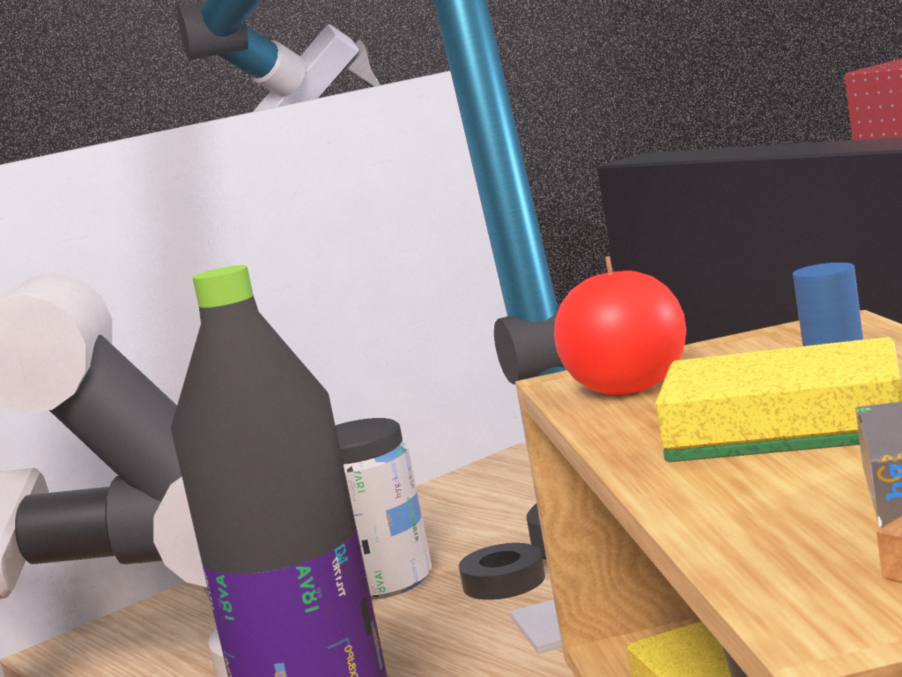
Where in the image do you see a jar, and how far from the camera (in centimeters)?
(384, 505), 108.9 centimeters

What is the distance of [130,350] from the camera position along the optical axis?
118.0cm

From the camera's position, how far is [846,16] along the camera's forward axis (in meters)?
3.525

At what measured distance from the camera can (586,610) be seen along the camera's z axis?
3.044 ft

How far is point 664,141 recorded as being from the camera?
354.2cm

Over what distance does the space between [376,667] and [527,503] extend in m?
0.472

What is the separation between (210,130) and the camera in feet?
3.978

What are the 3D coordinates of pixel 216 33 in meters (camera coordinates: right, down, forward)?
(-0.221, -0.287, 1.350)

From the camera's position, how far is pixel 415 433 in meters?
1.363

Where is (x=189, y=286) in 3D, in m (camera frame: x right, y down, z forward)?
(-0.221, -0.044, 1.210)

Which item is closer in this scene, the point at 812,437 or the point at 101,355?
the point at 812,437

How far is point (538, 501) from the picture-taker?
91.3 centimetres

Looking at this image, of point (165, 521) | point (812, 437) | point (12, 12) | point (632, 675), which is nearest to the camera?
point (812, 437)

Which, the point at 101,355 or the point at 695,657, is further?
the point at 101,355

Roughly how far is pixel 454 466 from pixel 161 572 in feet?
1.041

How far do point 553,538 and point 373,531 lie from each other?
0.706 feet

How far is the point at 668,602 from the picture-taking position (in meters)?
0.935

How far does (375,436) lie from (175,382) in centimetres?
21.5
